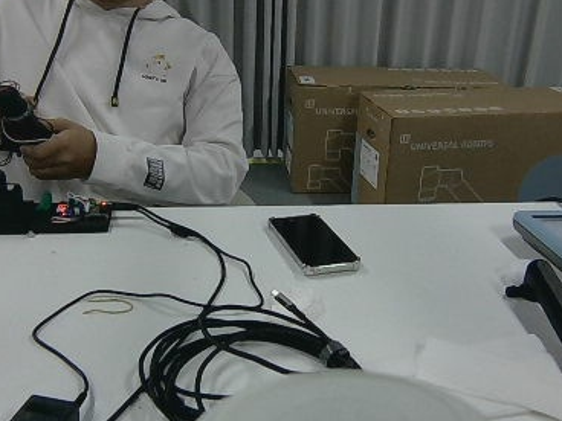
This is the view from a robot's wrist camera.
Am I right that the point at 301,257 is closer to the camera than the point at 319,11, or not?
yes
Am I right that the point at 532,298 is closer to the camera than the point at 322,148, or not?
yes
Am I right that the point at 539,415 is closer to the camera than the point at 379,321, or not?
yes
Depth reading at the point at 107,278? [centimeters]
87.3
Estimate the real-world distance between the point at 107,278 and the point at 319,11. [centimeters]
257.5
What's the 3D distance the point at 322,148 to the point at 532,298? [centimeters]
219.0
